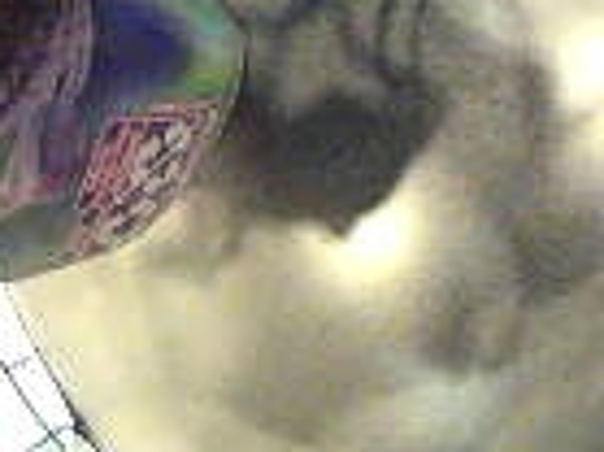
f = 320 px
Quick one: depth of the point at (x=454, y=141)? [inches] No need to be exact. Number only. 3
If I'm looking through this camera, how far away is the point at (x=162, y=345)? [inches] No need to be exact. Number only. 5
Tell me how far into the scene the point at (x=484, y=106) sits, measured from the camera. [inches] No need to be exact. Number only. 3
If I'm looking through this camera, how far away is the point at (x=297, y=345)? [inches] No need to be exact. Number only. 4
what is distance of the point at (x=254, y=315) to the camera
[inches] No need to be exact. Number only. 4
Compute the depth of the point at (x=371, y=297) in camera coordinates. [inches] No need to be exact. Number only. 4
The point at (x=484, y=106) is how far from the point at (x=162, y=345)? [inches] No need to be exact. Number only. 5
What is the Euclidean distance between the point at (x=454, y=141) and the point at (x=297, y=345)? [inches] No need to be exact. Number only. 3
